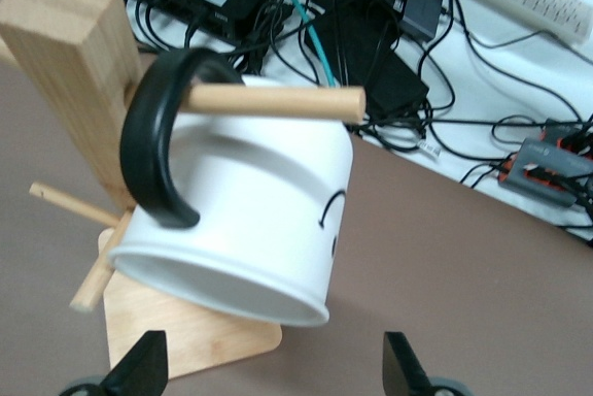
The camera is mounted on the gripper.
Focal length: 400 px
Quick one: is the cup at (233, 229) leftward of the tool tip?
Yes

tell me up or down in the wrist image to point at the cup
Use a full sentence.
To face the cup head-on, the arm should shift in its camera frame up.

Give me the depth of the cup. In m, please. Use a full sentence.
From the viewpoint of this photo, the cup is 0.14m away.

